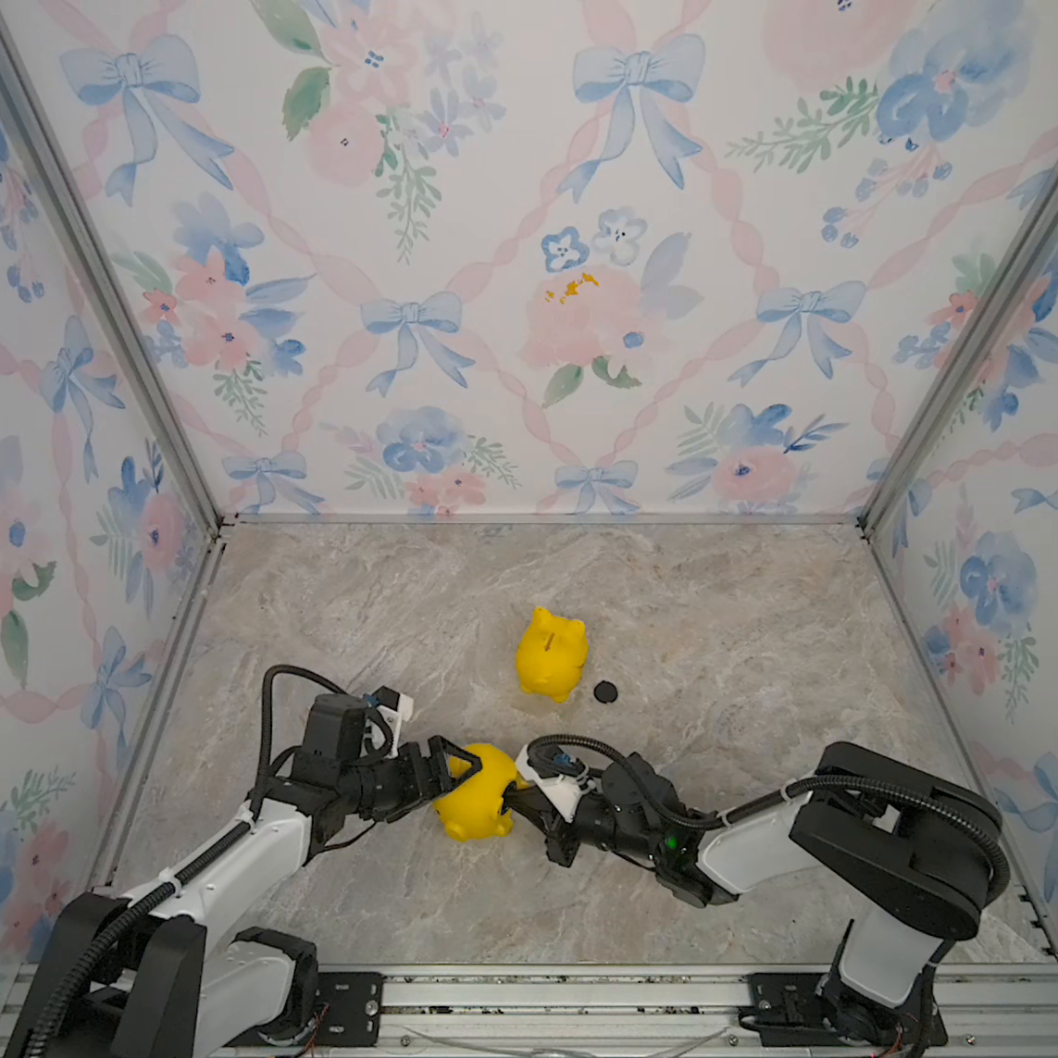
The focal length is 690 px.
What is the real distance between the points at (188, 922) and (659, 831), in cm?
43.9
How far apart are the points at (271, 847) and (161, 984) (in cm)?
15.2
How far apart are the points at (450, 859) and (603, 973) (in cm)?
22.0
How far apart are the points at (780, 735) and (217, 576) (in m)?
0.93
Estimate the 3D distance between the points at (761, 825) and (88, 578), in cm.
85.8
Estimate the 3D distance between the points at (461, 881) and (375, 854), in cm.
11.4
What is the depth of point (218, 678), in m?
1.03
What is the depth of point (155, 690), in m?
1.07
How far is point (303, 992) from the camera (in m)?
0.66
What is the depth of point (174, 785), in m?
0.93
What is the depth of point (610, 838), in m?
0.76
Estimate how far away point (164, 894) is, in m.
0.46
